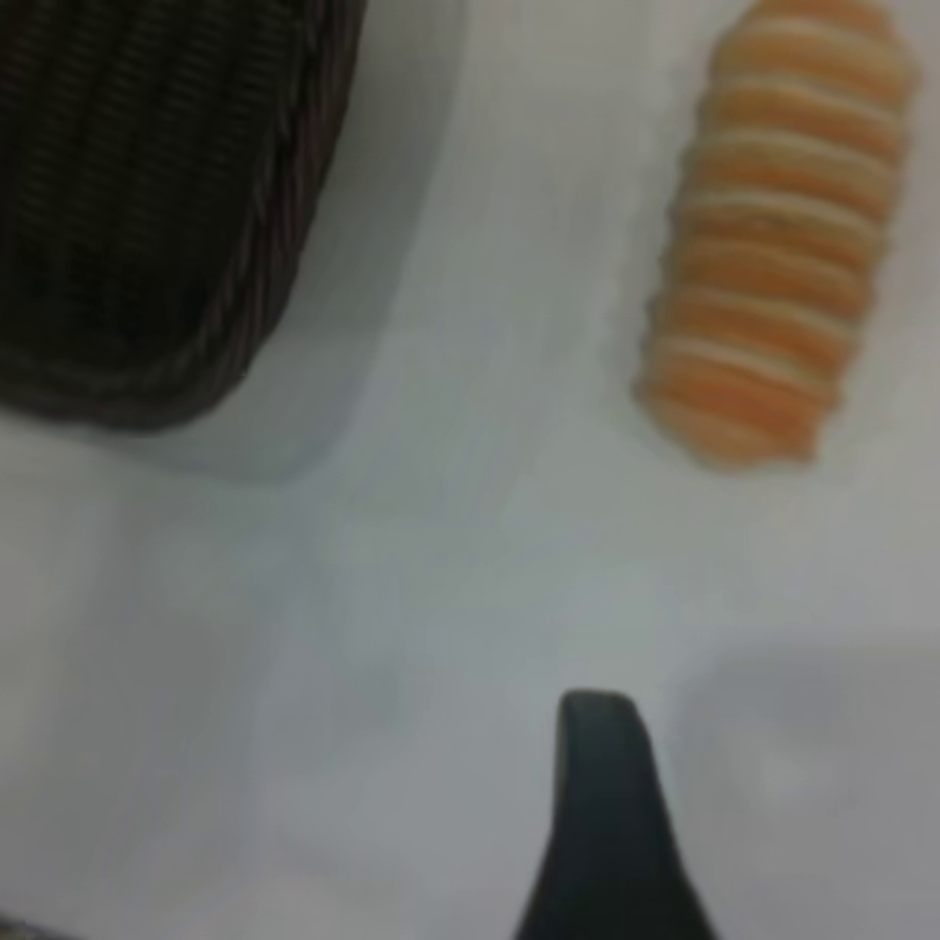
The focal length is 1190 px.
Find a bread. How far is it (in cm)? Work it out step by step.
Pixel: (776, 226)
Edge pixels: (672, 202), (883, 254)
Size in pixels = √((883 - 672)² + (254 - 202)²) = 217 px
Actual size ≈ 6.3 cm
Depth = focal length · actual size / size in pixels = 1190 · 6.3 / 217 = 34.5 cm
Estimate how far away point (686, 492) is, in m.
0.374
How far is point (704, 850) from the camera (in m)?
0.353
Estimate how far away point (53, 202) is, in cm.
42.6
